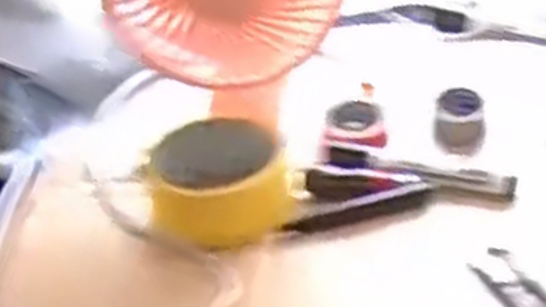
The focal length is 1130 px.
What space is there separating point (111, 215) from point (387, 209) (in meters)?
0.173

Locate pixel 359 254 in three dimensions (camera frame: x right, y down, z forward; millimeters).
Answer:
(50, 59, 658)

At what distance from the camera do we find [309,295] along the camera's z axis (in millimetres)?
628

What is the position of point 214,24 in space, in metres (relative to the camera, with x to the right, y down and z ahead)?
(-0.038, -0.084, 0.746)

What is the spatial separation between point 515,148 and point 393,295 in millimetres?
173

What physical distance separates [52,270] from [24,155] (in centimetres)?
13.2

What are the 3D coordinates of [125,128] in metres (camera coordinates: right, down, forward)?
(-0.103, -0.018, 0.815)

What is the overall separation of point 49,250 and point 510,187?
0.291 meters

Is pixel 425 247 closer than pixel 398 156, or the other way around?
pixel 425 247

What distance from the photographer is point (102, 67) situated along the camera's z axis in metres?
0.865

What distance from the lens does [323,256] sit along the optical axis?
0.660 metres

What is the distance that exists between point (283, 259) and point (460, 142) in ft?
0.550

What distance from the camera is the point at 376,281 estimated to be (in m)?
0.633

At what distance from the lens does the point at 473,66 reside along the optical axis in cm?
79.9

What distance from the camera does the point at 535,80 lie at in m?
0.781

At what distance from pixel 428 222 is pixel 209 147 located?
0.149 meters

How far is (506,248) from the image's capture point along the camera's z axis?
65.0cm

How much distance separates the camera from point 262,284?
64.3cm

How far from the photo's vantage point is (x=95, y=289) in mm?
693
